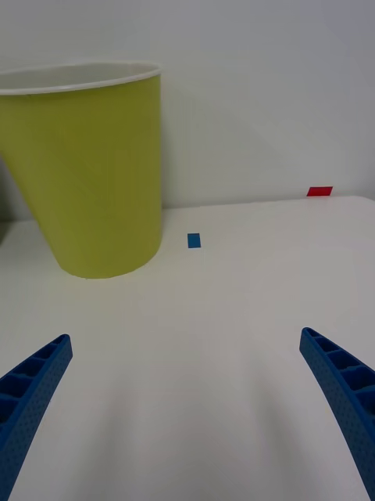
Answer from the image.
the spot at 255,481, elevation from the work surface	0in.
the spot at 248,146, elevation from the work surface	4in.
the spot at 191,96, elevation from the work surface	7in.
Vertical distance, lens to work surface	11in.
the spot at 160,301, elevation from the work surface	0in.
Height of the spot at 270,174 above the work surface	2in.
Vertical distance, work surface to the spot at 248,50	9in.
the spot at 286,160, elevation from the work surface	3in.
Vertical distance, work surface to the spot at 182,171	3in.
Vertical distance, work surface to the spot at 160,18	11in.
